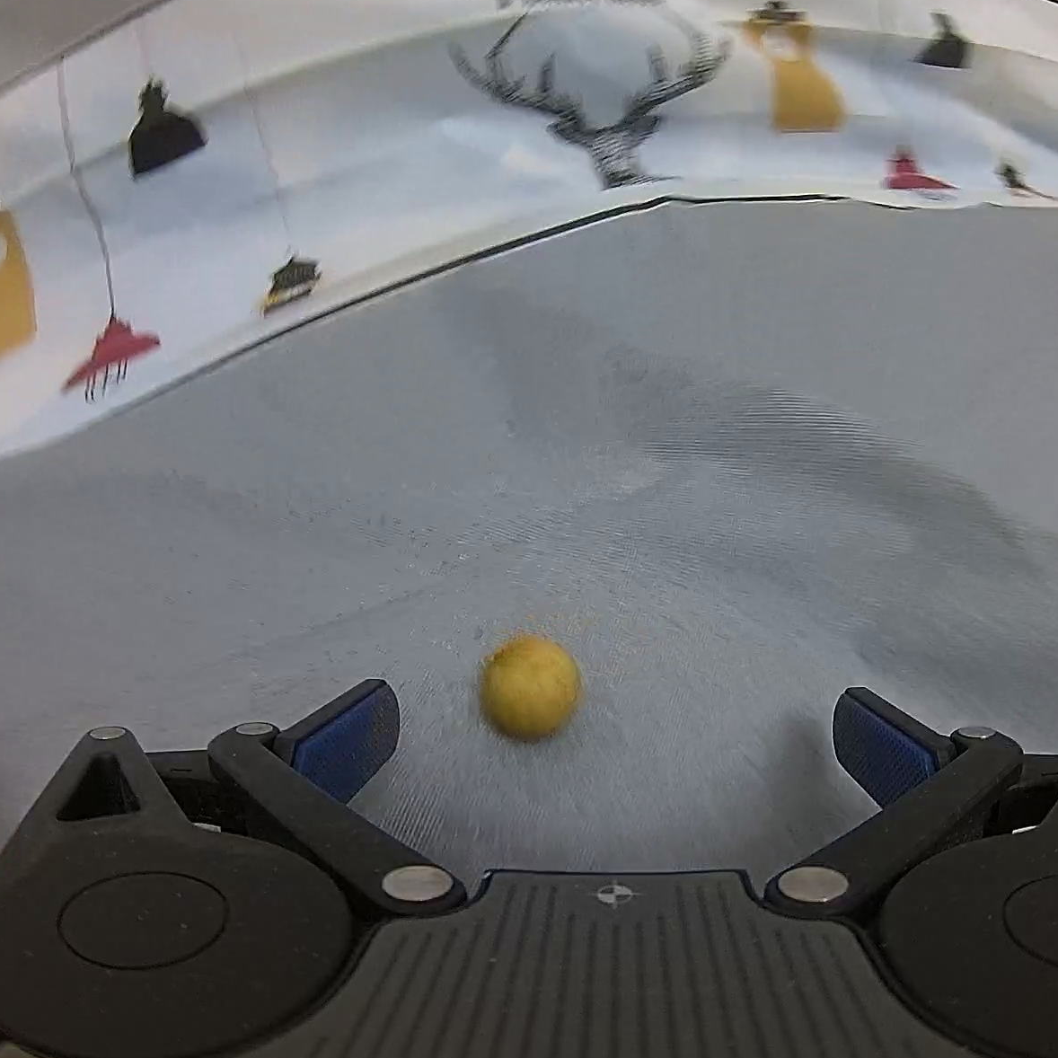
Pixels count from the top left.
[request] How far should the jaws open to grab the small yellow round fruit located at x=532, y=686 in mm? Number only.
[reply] 26
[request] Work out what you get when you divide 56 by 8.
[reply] Dividing 56 by 8 gives 7.
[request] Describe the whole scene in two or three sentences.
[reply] A small round yellow object rests on a grey, slightly wrinkled surface in front of an open black gripper with blue pads on its fingers. Behind it is a pale backdrop printed with an antlered deer head and hanging lamp-like shapes in black, red and yellow.
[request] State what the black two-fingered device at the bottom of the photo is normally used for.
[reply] It is a gripper, normally used for grasping and holding objects.
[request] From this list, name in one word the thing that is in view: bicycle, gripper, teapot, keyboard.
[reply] Gripper
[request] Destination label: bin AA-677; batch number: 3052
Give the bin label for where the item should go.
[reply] Bin AA-677
